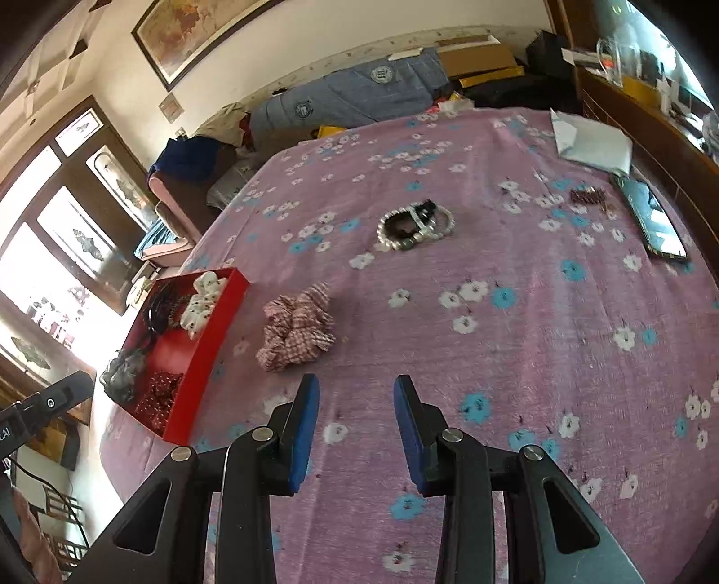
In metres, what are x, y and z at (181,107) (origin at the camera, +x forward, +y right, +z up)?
(1.745, -1.704, 1.986)

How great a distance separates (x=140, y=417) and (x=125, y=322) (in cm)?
321.1

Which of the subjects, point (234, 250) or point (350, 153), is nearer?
point (234, 250)

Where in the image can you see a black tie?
[416,225]

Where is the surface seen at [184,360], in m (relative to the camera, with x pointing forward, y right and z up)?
(0.315, -0.228, -0.067)

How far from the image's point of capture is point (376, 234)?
32.2cm

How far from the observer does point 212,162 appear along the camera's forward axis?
1538 millimetres

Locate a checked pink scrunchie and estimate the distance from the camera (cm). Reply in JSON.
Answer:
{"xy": [297, 335], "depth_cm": 23.7}

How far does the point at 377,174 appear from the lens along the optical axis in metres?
0.404

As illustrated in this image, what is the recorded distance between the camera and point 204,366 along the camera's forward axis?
0.282 meters

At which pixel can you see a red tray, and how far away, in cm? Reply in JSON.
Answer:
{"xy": [225, 321], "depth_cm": 31.8}

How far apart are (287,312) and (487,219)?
234 millimetres

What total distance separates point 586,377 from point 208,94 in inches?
112.45

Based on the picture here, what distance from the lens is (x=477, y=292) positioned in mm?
228

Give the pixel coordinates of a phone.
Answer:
(656, 220)

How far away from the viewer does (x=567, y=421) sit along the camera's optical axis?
0.462ft

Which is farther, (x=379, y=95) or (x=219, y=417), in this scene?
(x=379, y=95)

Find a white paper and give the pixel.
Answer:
(593, 144)

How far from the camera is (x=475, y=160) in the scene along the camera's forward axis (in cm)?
34.2

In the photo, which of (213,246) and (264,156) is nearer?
(213,246)

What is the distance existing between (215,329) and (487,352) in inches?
11.47

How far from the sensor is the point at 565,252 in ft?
0.692
